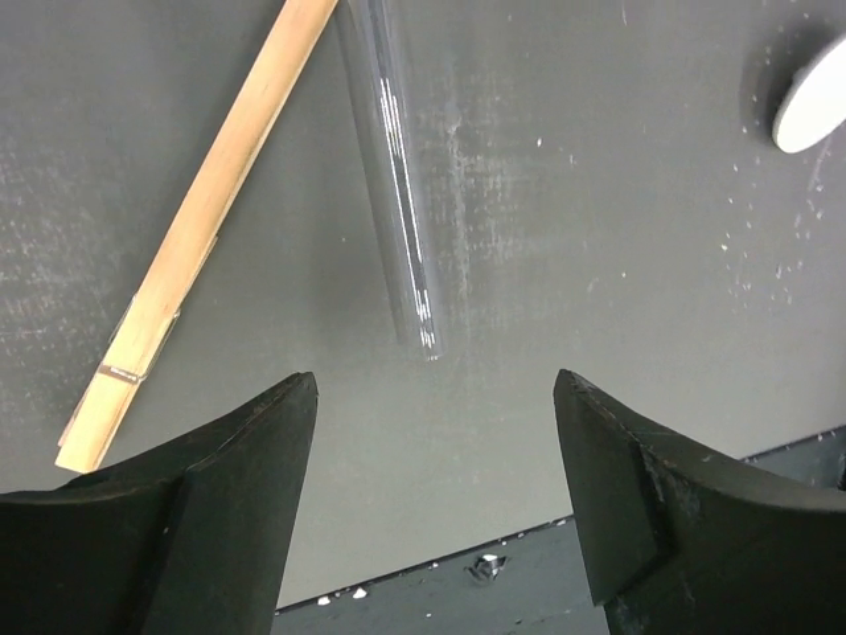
> Do you know how far the fingertips are from the wooden stick in centimeters? Just the number.
8.7
> How far forward, along the gripper's axis, is the small white round disc from the tips of the jaws in centimeters? Just the number.
12.2
> Does reaching the small white round disc mean moving the hand left or right?
right
